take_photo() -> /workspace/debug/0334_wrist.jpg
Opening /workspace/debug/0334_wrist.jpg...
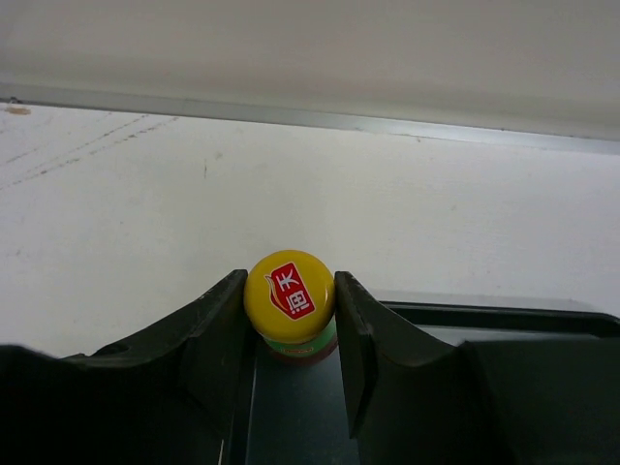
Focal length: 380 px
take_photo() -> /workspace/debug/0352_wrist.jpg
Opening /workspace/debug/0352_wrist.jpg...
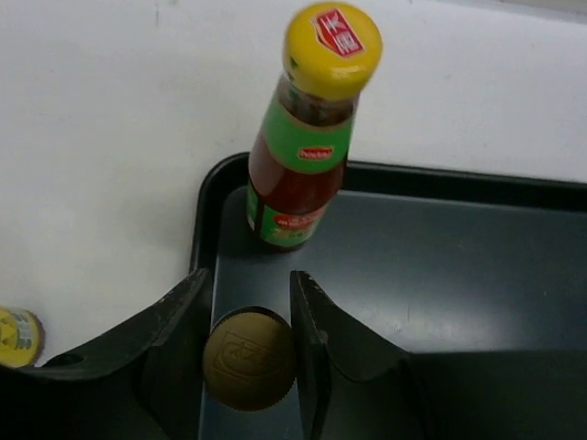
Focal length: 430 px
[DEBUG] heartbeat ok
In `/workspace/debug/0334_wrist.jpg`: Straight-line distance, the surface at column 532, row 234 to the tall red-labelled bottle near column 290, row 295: 33cm.
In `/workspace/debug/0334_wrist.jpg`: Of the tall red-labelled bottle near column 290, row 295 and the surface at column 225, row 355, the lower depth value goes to the surface at column 225, row 355.
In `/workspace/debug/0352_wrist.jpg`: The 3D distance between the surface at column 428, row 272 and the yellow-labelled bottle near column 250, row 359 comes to 23cm.
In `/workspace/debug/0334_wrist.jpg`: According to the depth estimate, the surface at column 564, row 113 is 39cm from the camera.
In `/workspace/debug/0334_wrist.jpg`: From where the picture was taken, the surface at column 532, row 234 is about 36cm away.
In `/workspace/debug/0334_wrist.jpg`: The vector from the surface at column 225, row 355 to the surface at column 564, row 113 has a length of 44cm.
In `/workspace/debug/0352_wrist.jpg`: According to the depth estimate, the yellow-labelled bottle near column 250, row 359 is 12cm from the camera.
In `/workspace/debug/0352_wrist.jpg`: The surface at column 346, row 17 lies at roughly 15cm from the camera.
